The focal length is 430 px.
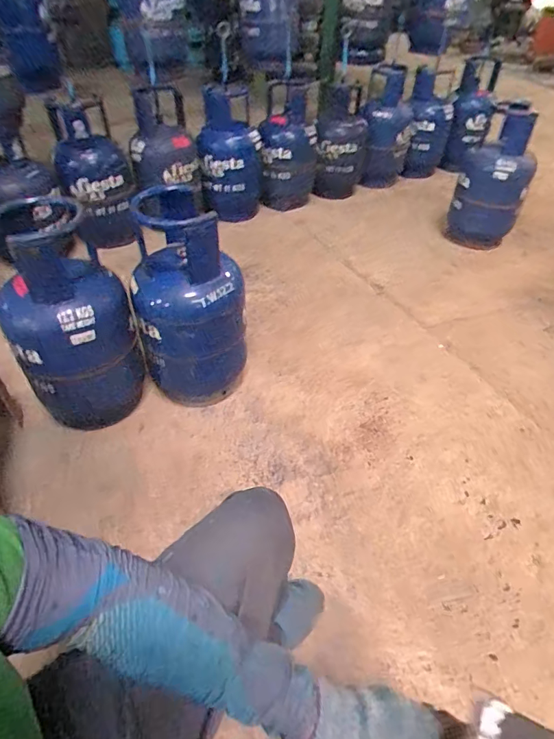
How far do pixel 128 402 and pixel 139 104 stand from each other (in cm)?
165.8

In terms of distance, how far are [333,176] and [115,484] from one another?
71.33 inches

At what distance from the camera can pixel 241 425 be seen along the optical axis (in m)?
1.212

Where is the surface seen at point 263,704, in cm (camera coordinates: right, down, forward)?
(-1.2, 29.1, 37.6)

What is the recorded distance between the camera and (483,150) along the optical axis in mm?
1739

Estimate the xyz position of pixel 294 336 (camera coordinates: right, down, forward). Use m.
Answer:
(0.060, -0.112, 1.482)

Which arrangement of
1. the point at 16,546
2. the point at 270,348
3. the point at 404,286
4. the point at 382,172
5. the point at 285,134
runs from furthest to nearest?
the point at 382,172 → the point at 285,134 → the point at 404,286 → the point at 270,348 → the point at 16,546

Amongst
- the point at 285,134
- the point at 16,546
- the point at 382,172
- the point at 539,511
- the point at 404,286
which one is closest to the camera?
the point at 16,546

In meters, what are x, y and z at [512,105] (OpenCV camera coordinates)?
(1.013, -1.137, 1.857)

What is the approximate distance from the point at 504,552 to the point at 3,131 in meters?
1.864

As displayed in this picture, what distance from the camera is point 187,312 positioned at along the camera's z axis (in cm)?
102.4

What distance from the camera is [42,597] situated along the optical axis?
0.324m

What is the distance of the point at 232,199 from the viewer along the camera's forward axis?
6.625 feet

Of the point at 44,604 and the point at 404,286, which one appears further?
the point at 404,286

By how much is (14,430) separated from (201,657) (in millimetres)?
914

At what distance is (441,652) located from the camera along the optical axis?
0.841m

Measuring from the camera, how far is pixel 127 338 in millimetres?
1076

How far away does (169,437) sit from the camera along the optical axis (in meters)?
1.184

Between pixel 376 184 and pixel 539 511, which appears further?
pixel 376 184

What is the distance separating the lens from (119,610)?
1.230 feet

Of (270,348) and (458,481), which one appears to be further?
(270,348)

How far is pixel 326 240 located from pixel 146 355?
1.114 metres

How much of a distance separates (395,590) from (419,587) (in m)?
0.050
